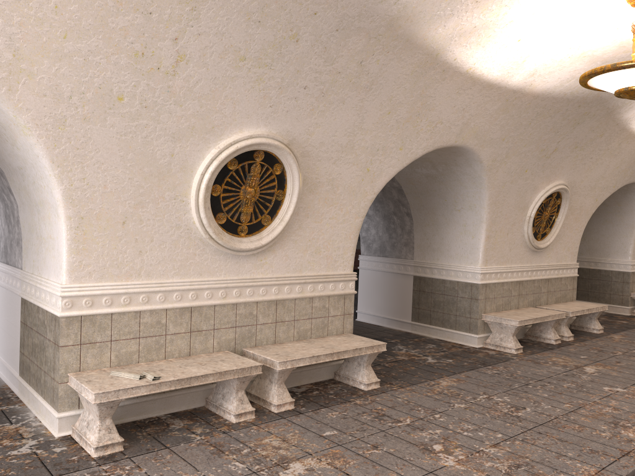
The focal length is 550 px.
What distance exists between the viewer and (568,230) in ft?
33.0

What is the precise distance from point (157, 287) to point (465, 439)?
300 centimetres

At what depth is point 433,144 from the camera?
665 cm

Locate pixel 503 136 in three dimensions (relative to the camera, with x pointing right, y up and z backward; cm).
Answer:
(248, 136, -732)

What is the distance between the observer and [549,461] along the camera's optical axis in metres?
4.33

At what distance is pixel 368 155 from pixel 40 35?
11.4 feet

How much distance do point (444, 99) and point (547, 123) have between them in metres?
2.27

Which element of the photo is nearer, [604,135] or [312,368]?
[312,368]

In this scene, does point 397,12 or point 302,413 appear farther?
point 302,413

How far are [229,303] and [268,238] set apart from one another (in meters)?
0.76

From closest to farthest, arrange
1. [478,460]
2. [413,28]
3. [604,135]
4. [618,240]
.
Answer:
[478,460]
[413,28]
[604,135]
[618,240]

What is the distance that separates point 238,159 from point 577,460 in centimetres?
408

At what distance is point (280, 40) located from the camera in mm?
4560

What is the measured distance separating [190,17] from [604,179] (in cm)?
857

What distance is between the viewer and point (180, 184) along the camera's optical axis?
4891mm

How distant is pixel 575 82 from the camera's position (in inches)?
271

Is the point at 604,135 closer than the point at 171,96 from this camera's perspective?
No

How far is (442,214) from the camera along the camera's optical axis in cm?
876

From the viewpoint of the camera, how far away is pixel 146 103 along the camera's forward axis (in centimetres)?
436

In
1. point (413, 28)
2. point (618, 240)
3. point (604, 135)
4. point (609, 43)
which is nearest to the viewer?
point (413, 28)

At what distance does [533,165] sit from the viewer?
8286 mm

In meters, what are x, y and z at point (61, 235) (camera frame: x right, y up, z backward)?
(-2.05, 0.02, -4.40)

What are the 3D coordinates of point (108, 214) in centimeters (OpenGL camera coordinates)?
(-173, 19, -457)
